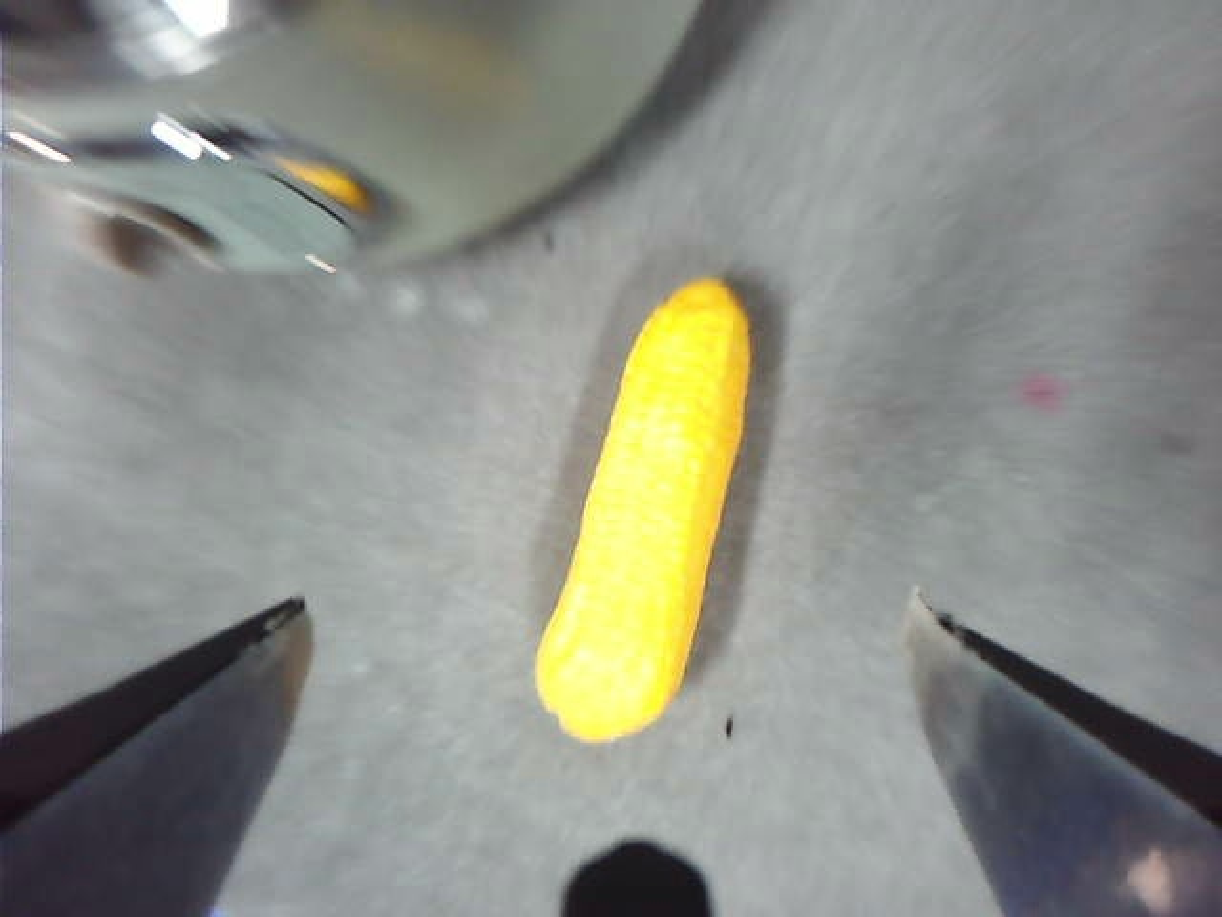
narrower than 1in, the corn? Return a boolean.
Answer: false
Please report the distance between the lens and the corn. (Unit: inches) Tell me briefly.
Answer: The corn sits about 9.5in away.
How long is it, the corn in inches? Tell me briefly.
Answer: close to 5.5in
